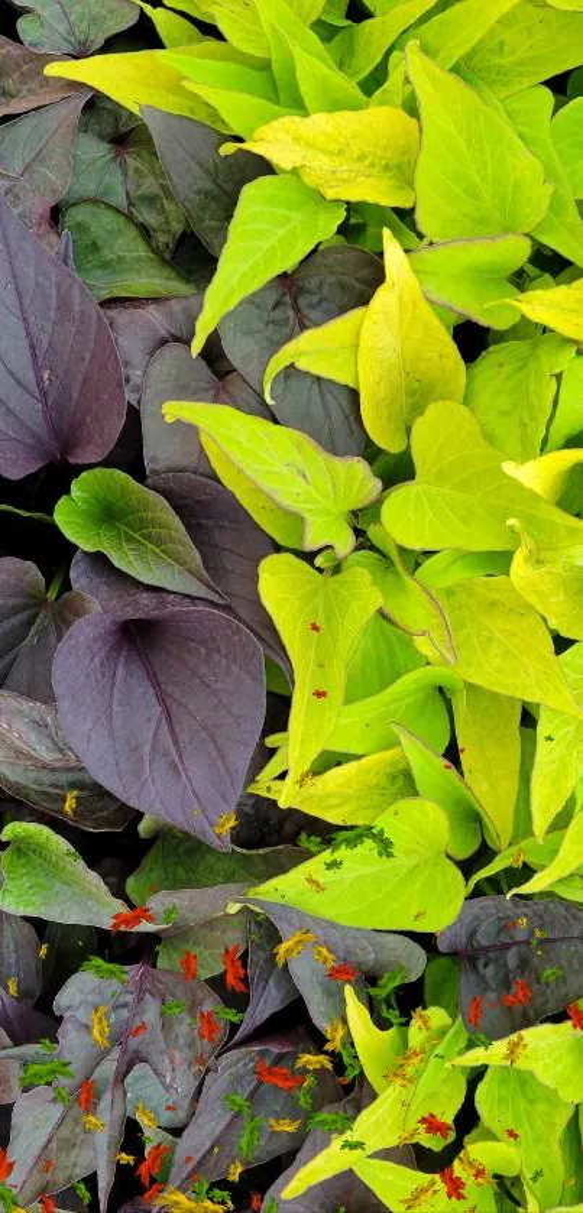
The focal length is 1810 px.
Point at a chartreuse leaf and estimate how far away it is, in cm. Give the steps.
Pixel: (314, 646)
Edge pixels: (294, 803), (317, 574)
Apparent span = √((317 − 294)² + (803 − 574)²) = 230 px
Physical span ≈ 8.6 cm
Depth = focal length × physical span / apparent span = 1810 × 8.6 / 230 = 67.7 cm
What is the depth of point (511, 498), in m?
0.67
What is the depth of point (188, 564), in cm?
69.6
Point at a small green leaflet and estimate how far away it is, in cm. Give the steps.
Pixel: (288, 470)
Edge pixels: (169, 401), (360, 508)
Apparent span = √((360 − 169)² + (508 − 401)²) = 219 px
Physical span ≈ 8.0 cm
Depth = focal length × physical span / apparent span = 1810 × 8.0 / 219 = 66.1 cm
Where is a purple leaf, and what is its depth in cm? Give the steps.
Pixel: (164, 710)
Edge pixels: (100, 615), (227, 846)
Apparent span = √((227 − 100)² + (846 − 615)²) = 264 px
Physical span ≈ 10.0 cm
Depth = focal length × physical span / apparent span = 1810 × 10.0 / 264 = 68.6 cm
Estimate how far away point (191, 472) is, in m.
0.72
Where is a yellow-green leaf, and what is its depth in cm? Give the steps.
Pixel: (404, 353)
Edge pixels: (386, 229), (401, 448)
Apparent span = √((401 − 386)² + (448 − 229)²) = 220 px
Physical span ≈ 8.3 cm
Depth = focal length × physical span / apparent span = 1810 × 8.3 / 220 = 68.3 cm
